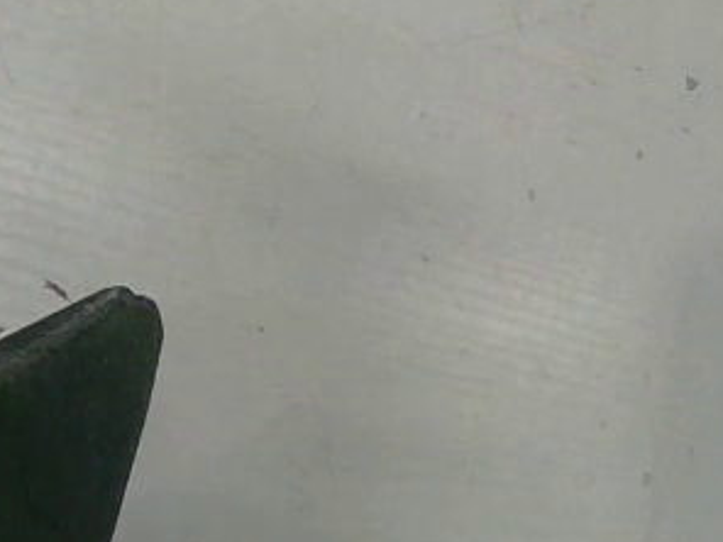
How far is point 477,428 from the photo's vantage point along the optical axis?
10.30 inches

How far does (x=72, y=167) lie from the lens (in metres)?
0.22

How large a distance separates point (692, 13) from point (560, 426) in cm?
13.0

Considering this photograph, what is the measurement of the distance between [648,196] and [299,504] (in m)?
0.13

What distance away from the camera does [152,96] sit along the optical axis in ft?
0.76

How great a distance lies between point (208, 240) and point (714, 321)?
0.496 ft

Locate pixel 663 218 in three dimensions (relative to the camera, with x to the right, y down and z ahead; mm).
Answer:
(86, -15, 293)

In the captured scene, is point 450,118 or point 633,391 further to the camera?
point 633,391

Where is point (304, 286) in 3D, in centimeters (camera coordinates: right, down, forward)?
(-1.2, 0.3, 24.4)

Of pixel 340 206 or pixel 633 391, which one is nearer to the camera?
pixel 340 206

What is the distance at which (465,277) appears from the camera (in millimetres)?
262

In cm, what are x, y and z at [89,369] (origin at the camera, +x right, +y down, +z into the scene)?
(-3.2, 1.2, 13.2)

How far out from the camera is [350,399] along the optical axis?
0.25m

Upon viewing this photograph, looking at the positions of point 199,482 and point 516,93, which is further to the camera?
point 516,93

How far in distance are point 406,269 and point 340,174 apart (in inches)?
1.10

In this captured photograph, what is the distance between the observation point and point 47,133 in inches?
8.70

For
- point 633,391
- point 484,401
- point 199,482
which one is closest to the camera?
point 199,482

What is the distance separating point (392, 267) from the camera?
0.25 m

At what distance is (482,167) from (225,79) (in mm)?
69

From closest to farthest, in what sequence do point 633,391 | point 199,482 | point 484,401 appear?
1. point 199,482
2. point 484,401
3. point 633,391

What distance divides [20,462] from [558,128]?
194 millimetres

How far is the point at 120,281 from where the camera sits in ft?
0.74

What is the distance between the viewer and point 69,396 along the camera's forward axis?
0.417ft
